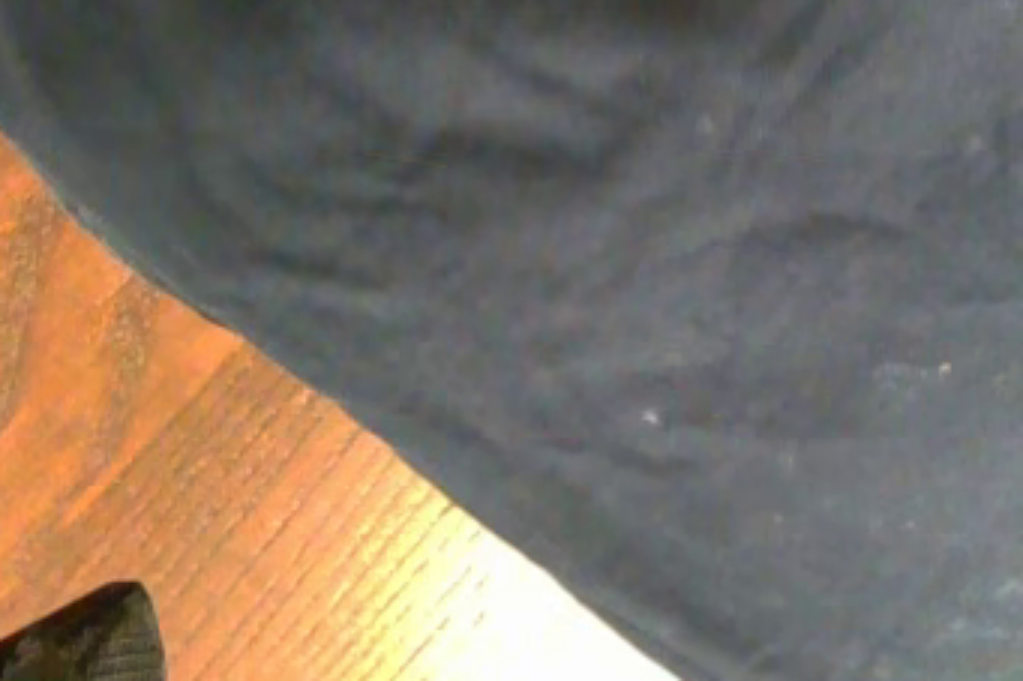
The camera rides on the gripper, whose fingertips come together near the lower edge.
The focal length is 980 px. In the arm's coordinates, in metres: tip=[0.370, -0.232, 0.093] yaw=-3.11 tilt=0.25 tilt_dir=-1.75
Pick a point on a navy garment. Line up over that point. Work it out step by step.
Navy garment: pixel (889, 166)
Going straight down, the gripper lands at: (606, 390)
Gap right in the picture ≈ 0.052 m
Gap up in the picture ≈ 0.043 m
Picture right, in the arm's axes = (cos(yaw), sin(yaw)) = (cos(-3.11), sin(-3.11)) = (-1.000, -0.032)
Picture up, in the arm's axes = (-sin(yaw), cos(yaw)) = (0.032, -1.000)
Move = gap right × picture right + gap up × picture up = 0.052 × (-1.000, -0.032) + 0.043 × (0.032, -1.000) = (-0.051, -0.045) m
New position = tip + move = (0.370, -0.232) + (-0.051, -0.045) = (0.319, -0.277) m
Length of the move = √((-0.051)² + (-0.045)²) = 0.068 m
Lined up before the move (within 0.02 m)? 0.068 ≥ 0.02, so no
